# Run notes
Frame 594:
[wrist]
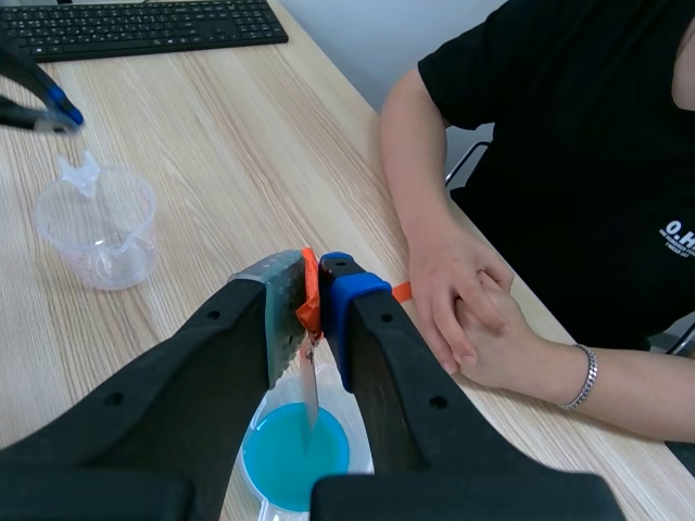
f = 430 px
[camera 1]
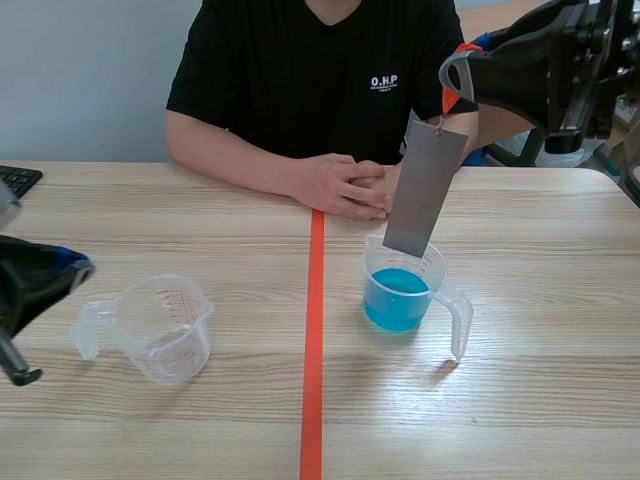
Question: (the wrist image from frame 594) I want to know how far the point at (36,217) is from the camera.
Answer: about 34.1 cm

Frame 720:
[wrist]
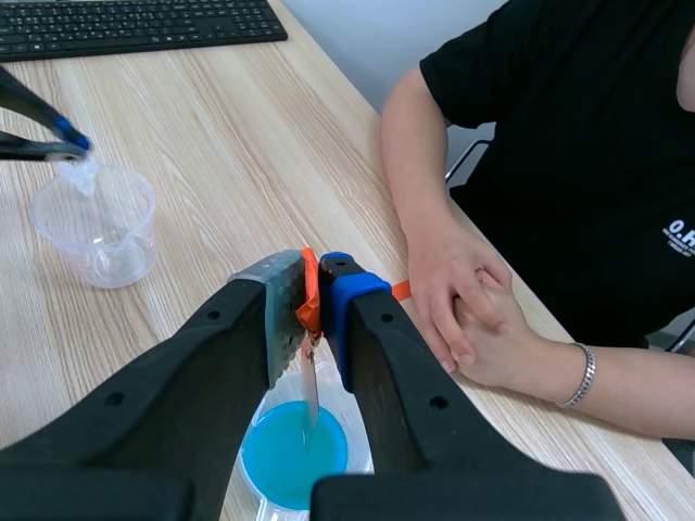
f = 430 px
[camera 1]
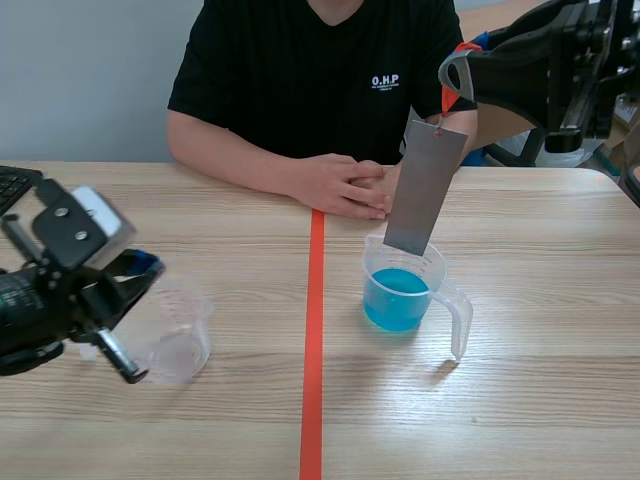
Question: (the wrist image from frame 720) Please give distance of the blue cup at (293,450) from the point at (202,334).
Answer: about 30.1 cm

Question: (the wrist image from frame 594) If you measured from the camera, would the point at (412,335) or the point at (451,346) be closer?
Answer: the point at (412,335)

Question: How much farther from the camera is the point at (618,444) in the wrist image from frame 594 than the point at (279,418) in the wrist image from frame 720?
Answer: 7.0 cm

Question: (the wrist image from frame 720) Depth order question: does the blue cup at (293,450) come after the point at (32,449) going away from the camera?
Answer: yes

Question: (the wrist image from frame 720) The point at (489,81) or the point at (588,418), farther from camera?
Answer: the point at (489,81)

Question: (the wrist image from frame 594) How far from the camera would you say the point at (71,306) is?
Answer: about 39.1 cm

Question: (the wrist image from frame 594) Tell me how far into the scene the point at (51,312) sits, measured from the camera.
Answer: about 38.5 cm

